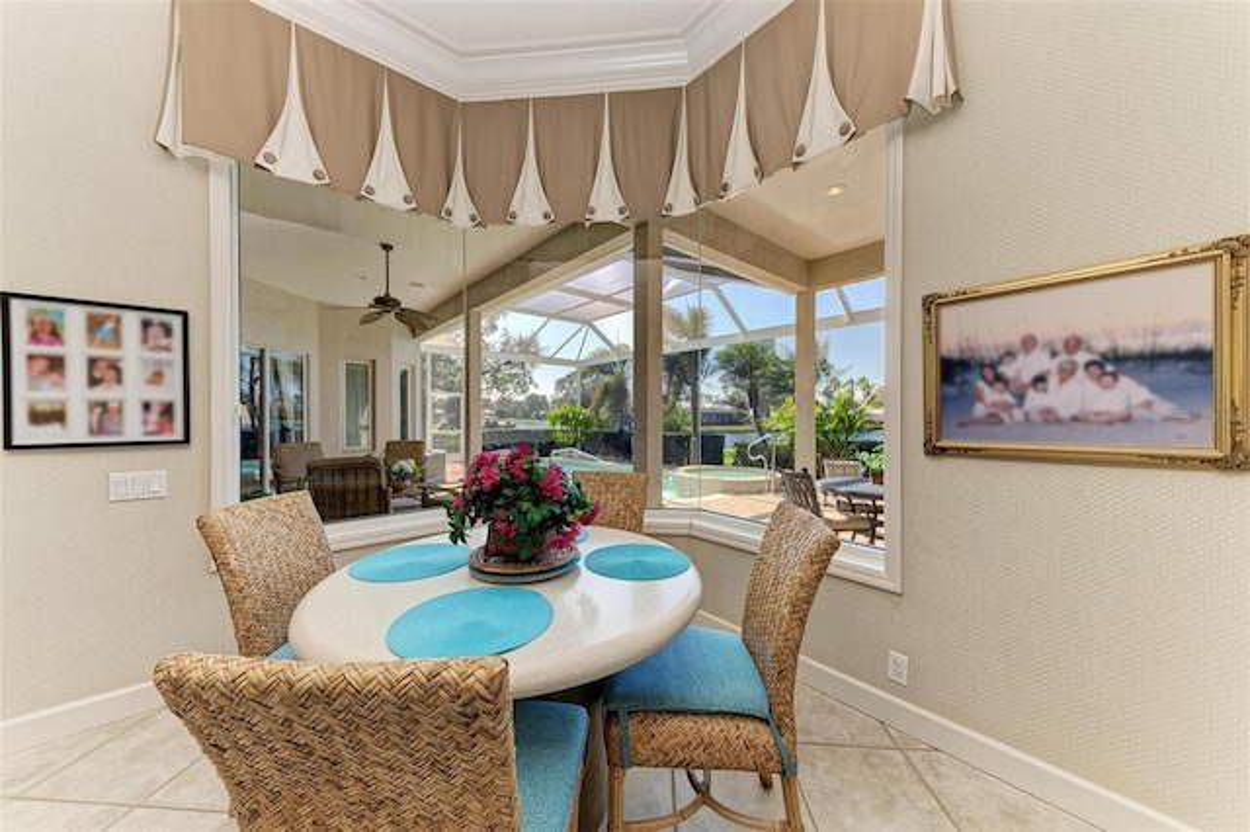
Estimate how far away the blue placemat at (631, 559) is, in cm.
171.7
